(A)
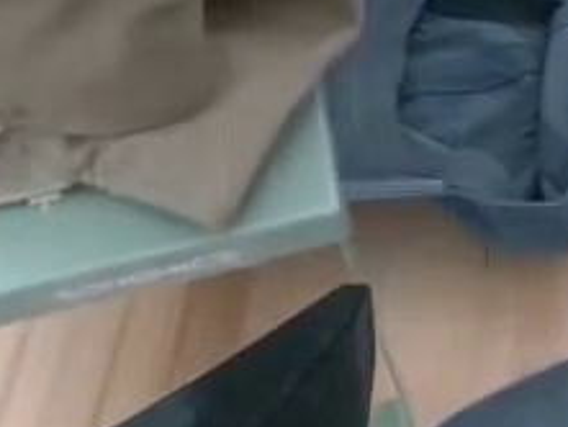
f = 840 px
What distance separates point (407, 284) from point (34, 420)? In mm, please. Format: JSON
{"value_mm": 151}
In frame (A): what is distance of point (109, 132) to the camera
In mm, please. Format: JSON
{"value_mm": 192}
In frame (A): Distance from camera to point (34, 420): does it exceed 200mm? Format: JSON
{"value": true}
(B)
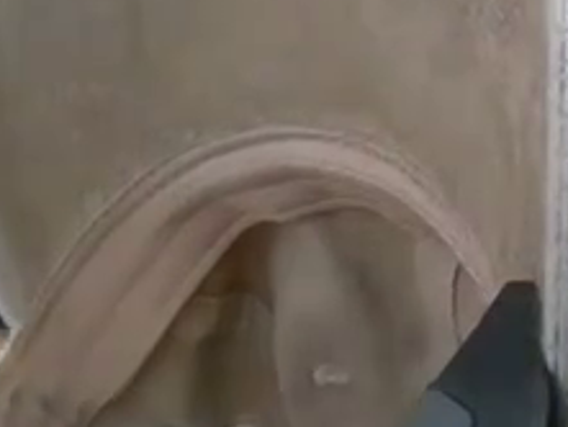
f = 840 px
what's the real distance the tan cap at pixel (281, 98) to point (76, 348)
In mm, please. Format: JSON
{"value_mm": 64}
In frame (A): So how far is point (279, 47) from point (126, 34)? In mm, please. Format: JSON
{"value_mm": 40}
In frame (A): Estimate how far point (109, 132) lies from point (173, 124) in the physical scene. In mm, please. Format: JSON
{"value_mm": 13}
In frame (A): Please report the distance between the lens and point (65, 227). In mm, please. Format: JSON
{"value_mm": 203}
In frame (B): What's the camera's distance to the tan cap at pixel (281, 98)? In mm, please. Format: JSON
{"value_mm": 175}
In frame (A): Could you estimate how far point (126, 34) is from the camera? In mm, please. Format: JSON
{"value_mm": 166}
